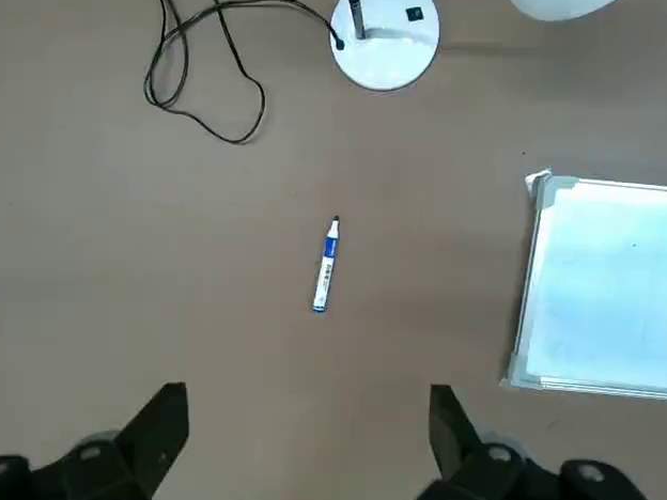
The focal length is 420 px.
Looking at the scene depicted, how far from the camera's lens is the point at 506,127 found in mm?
552

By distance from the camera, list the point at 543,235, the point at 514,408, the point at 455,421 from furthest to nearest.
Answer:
the point at 514,408 → the point at 543,235 → the point at 455,421

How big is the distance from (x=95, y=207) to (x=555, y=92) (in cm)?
64.7

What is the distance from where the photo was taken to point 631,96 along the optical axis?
1.774ft

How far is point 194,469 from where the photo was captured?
0.623m

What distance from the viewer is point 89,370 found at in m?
0.612

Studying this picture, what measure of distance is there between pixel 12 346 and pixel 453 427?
28.56 inches

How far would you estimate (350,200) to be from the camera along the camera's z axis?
57.1 cm

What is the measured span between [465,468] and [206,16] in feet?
2.014

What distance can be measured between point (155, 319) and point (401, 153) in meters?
0.422

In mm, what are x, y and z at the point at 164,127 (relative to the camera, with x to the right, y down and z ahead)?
(-232, -168, 569)

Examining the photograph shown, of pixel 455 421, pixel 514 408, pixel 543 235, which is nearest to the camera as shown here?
pixel 455 421

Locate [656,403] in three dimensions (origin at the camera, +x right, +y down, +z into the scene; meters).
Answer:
(0.464, 0.220, 0.586)

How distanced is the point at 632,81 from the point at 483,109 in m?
0.192

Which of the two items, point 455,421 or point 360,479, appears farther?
point 360,479

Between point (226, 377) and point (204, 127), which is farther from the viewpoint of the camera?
point (226, 377)

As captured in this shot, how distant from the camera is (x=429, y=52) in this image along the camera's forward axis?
0.534m

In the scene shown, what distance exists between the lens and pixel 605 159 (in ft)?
1.808

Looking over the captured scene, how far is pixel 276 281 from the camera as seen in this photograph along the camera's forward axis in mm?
587

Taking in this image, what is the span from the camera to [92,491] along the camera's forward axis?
0.077 metres

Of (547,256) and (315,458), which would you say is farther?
(315,458)

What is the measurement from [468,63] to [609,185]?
9.72 inches

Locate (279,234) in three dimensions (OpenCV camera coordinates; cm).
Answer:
(-7.5, -2.1, 58.0)
